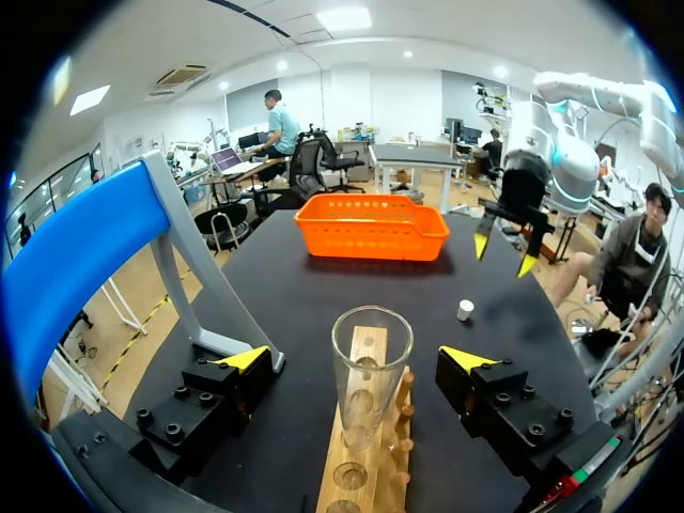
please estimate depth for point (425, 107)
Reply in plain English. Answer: 3.88 m from the camera.
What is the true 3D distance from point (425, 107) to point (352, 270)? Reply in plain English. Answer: I get 5.18 m.
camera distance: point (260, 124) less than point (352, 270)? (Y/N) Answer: N.
